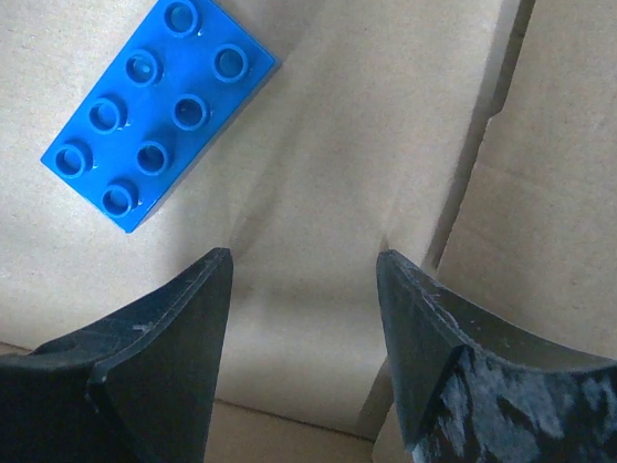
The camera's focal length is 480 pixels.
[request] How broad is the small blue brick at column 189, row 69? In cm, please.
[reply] approximately 3.2 centimetres
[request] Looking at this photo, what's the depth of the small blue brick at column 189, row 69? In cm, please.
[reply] approximately 12.6 centimetres
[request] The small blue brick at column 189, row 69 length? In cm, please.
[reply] approximately 6.4 centimetres
